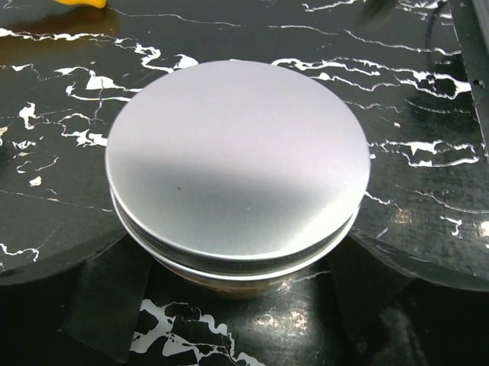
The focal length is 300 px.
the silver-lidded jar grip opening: 8.3 cm.
